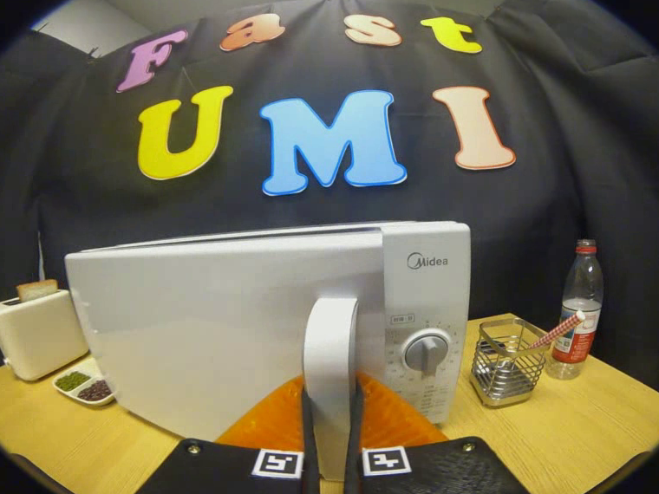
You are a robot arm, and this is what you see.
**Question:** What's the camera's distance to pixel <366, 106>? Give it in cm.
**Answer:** 63.2 cm

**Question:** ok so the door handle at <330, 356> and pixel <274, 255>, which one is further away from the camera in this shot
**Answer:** pixel <274, 255>

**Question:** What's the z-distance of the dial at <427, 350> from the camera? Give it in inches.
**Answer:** 7.9 in

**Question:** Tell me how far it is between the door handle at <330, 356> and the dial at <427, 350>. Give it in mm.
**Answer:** 126 mm

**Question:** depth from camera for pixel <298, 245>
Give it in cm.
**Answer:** 13.7 cm

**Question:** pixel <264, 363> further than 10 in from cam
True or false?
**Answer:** false

